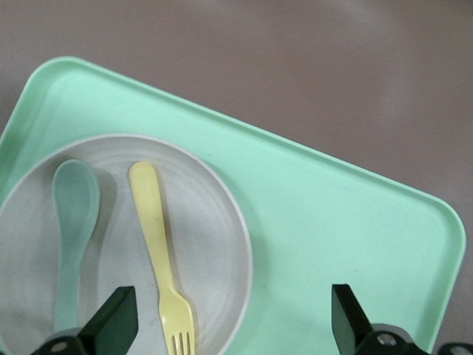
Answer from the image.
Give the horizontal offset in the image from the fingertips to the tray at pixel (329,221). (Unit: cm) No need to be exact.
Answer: Measured sideways from the fingers, the position of the tray at pixel (329,221) is 7 centimetres to the right.
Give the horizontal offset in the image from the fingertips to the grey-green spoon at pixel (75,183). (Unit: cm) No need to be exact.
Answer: Measured sideways from the fingers, the position of the grey-green spoon at pixel (75,183) is 13 centimetres to the left.
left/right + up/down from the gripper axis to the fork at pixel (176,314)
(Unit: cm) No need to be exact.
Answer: To center the fork at pixel (176,314) on the tool axis, the gripper moves 5 centimetres to the left and 7 centimetres down.
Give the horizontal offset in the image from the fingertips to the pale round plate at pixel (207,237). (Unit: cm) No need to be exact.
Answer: Measured sideways from the fingers, the position of the pale round plate at pixel (207,237) is 3 centimetres to the left.
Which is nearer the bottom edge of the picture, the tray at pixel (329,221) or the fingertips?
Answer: The fingertips are closer to the bottom edge than the tray at pixel (329,221).
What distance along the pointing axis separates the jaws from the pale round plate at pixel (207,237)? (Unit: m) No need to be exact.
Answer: The forward offset of the pale round plate at pixel (207,237) from the gripper's fingertips along the gripper's axis is 0.12 metres.
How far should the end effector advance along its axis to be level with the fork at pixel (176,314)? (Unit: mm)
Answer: The axial distance from the jaws to the fork at pixel (176,314) is 97 millimetres.
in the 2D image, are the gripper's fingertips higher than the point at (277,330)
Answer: Yes.
